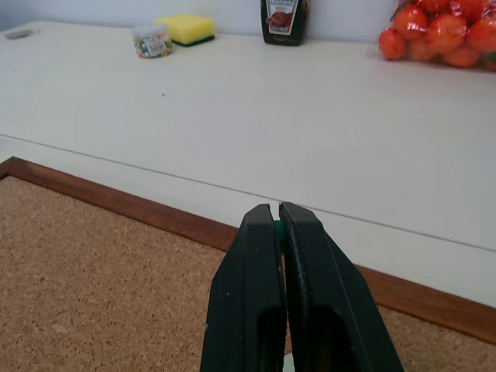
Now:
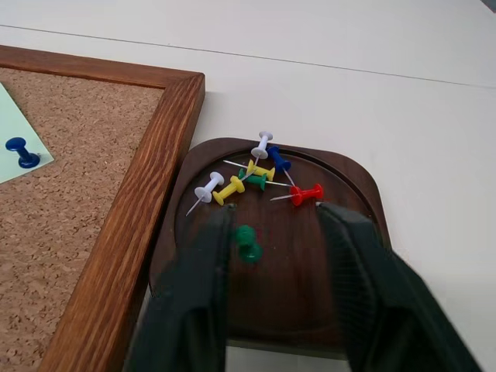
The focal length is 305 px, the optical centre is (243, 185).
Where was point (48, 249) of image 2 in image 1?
out of view
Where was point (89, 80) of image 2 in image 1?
[465, 331]
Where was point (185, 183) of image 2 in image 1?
out of view
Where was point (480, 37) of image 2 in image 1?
out of view
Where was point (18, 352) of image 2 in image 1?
out of view
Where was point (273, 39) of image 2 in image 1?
out of view
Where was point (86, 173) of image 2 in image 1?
out of view
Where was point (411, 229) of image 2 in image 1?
out of view
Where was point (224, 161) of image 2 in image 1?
out of view
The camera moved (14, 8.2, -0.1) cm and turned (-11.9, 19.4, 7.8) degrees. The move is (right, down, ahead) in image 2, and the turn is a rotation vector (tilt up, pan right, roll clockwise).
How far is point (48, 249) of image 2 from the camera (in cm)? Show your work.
In image 1: out of view, so can't triangulate
Estimated depth ≈ 10.6 cm
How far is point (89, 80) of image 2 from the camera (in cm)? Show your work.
In image 1: (465, 331)
Lens distortion: small
Without the rotation = (465, 331) rotated by (11.9, -19.4, -7.8) degrees = (336, 225)
Shift in x = 336 - 89 = 247 px
Pixels from centre = 336 - 243 = 93 px
Depth = (focal length * move right - pixels from centre * move ahead) / shift = (305 * 14 - 93 * (-0.1)) / 247 = (4270 - (-9.3)) / 247 = 4279.3 / 247 = 17.3 cm
